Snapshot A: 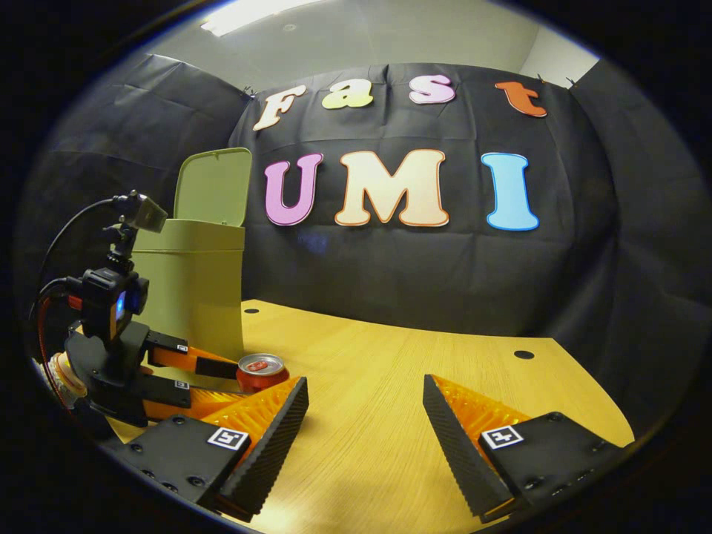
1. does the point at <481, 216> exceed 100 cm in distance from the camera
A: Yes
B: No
B
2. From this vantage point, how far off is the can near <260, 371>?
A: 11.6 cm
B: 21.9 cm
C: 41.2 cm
B
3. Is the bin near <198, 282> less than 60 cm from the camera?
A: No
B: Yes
B
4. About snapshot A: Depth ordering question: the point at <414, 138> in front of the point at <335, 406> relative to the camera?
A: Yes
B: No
B
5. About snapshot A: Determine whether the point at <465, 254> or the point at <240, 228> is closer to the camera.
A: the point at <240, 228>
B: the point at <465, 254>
A
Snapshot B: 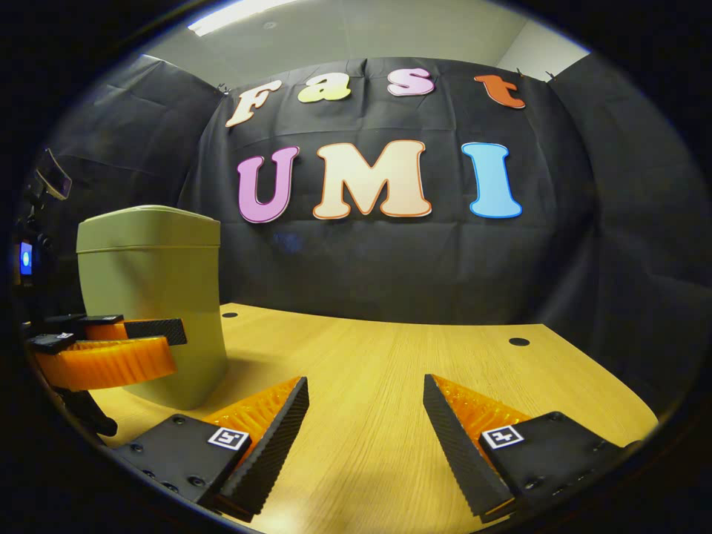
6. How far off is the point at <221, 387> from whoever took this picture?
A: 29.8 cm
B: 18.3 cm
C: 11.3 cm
A
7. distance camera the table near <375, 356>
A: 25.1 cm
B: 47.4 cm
B
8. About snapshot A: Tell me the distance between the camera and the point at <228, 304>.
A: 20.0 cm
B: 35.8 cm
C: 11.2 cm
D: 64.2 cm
B
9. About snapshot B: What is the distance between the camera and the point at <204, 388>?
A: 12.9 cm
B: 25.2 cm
B
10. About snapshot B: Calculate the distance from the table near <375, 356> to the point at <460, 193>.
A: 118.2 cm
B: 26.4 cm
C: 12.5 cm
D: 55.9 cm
D
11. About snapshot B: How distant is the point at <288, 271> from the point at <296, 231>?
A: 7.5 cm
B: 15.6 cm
B
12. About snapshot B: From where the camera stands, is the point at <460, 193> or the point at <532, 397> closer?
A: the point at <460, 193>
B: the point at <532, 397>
B
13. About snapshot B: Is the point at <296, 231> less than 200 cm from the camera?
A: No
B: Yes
B
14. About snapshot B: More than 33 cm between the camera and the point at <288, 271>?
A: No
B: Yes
B
